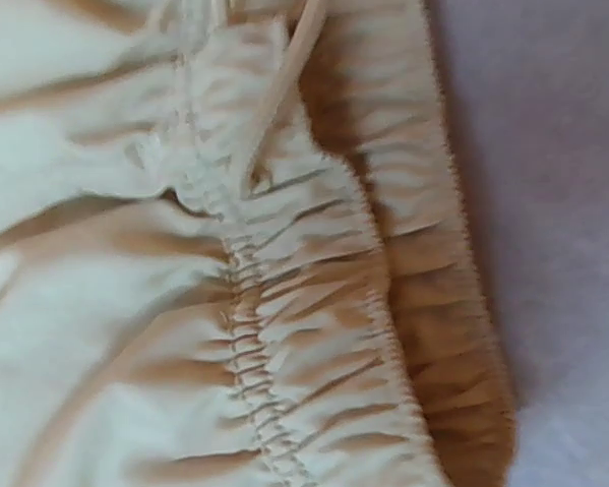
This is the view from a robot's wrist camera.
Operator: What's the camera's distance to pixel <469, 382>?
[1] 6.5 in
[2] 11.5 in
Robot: [1] 6.5 in
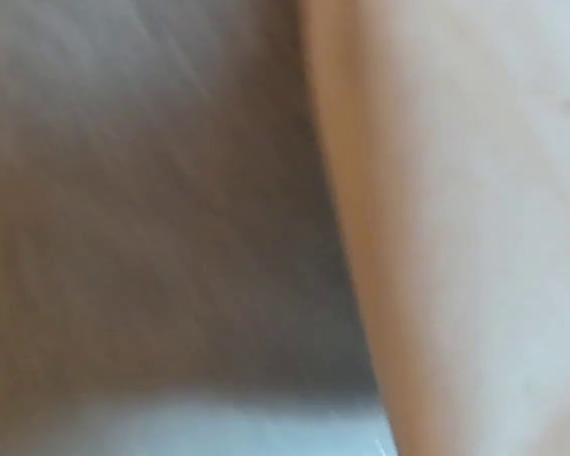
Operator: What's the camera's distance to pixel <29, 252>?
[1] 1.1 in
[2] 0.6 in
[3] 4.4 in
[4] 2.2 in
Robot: [3] 4.4 in
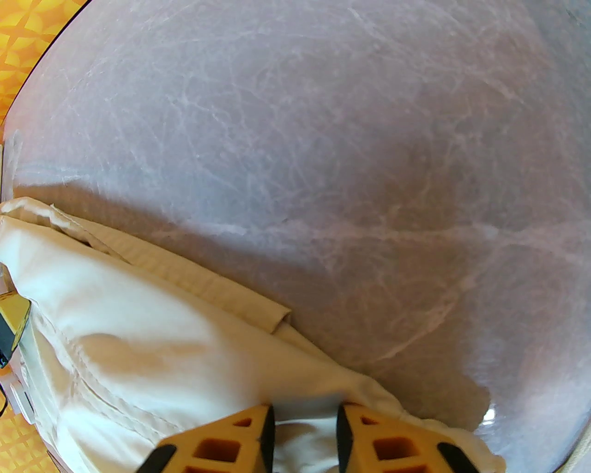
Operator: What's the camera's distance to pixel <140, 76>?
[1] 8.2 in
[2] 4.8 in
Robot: [2] 4.8 in
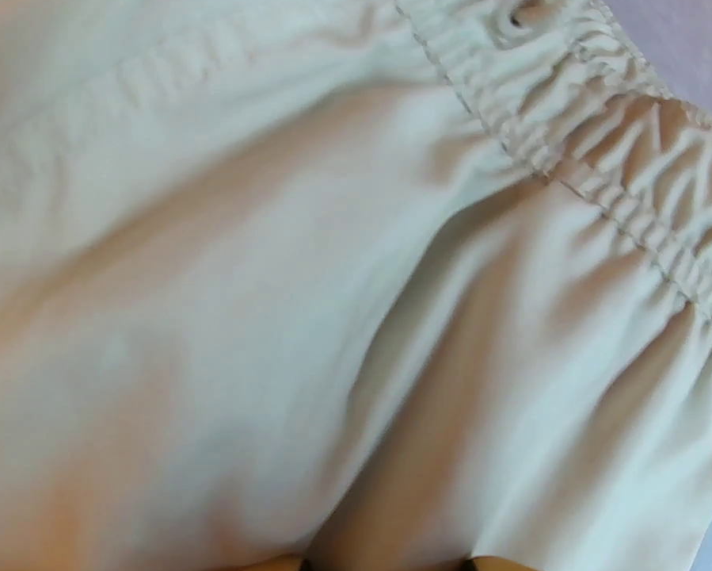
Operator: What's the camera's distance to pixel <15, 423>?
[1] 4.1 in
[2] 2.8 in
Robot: [2] 2.8 in
